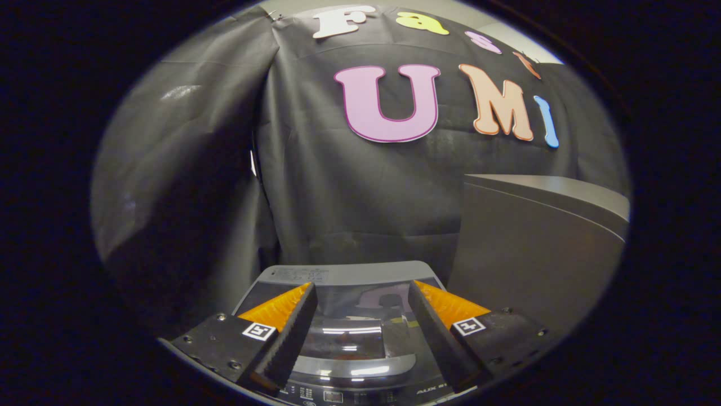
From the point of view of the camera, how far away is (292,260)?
1.734ft

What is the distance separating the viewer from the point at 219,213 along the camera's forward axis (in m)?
0.335

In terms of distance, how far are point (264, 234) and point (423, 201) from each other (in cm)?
45.5

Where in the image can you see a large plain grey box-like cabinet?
[524, 248]

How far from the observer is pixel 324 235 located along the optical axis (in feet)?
1.673

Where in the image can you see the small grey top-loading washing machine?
(349, 338)

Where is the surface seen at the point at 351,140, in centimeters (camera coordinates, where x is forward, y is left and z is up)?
(43.0, 3.6, 20.1)

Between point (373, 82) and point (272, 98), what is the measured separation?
0.272 meters

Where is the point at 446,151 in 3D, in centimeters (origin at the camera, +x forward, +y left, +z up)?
(43.9, -21.6, 18.0)

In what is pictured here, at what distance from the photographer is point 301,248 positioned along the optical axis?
20.44 inches

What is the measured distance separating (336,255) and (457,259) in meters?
0.350

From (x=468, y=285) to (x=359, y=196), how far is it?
34.6cm

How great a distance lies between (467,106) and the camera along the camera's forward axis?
39.2 cm

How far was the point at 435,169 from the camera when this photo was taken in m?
0.452

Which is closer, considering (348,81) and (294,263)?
(348,81)

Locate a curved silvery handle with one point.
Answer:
[355, 366]

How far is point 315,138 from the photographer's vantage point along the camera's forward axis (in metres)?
0.419

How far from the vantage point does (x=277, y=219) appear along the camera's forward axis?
0.483 meters

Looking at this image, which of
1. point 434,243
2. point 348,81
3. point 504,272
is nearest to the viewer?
point 504,272

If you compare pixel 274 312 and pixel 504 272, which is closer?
pixel 274 312
